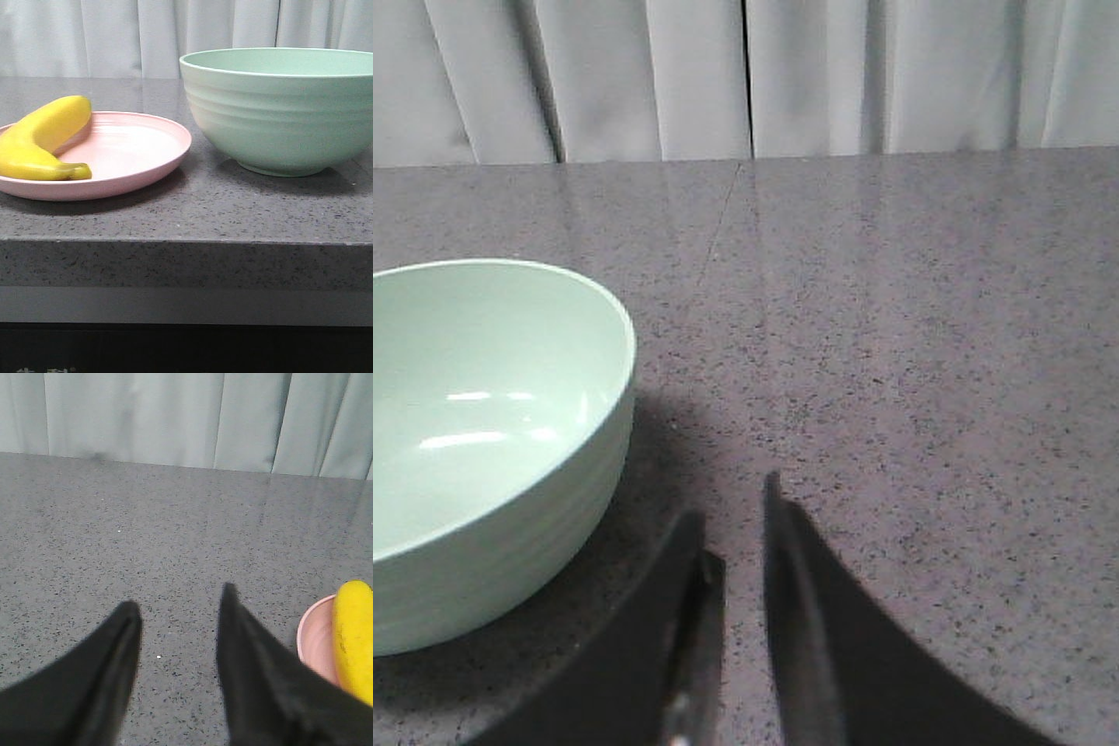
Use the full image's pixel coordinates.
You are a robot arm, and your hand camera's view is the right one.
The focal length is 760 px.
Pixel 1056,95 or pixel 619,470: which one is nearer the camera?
Pixel 619,470.
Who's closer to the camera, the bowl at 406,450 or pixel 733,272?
The bowl at 406,450.
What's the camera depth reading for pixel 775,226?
~610 millimeters.
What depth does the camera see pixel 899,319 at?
~486 millimeters.
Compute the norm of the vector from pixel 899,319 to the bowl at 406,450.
~295 millimeters.
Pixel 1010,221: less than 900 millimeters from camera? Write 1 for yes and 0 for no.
1
